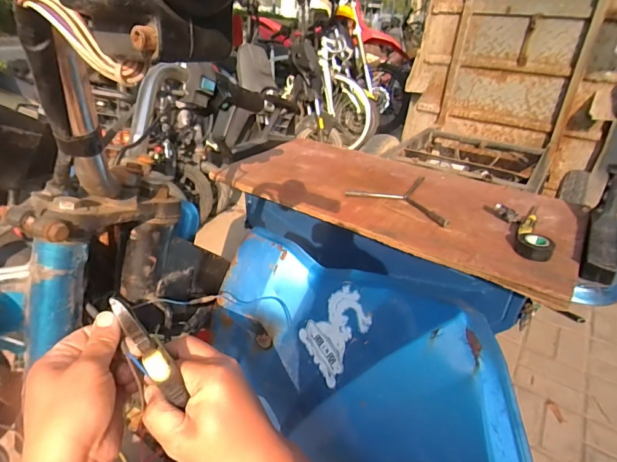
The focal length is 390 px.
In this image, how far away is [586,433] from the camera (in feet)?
3.350

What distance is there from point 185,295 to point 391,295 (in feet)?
0.771

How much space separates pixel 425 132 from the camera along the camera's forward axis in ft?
5.830

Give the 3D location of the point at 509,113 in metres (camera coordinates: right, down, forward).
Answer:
(0.937, -0.547, 1.799)

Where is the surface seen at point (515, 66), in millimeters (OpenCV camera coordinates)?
(924, -735, 1722)

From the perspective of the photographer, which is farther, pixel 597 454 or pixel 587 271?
pixel 597 454

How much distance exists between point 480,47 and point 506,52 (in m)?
0.116

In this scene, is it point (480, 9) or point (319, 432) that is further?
point (480, 9)

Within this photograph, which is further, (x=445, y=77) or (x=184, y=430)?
(x=445, y=77)

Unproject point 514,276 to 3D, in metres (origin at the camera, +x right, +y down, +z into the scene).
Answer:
(0.328, 0.072, 0.615)

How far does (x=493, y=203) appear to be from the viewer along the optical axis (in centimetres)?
81.1

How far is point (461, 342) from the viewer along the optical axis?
315 mm

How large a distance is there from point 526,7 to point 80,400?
2.055 m

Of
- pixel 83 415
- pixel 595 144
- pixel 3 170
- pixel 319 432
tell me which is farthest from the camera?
pixel 595 144

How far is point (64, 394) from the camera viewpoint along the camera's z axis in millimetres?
263

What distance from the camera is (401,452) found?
0.330m

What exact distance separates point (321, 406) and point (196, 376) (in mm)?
147

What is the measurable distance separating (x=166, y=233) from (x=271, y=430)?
0.213 metres

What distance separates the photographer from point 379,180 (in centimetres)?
95.2

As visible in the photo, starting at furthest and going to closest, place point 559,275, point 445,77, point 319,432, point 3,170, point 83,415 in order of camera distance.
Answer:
point 445,77
point 559,275
point 319,432
point 3,170
point 83,415

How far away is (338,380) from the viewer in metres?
0.371

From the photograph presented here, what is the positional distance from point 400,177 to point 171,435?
807 millimetres

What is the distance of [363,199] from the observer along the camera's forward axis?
837 mm
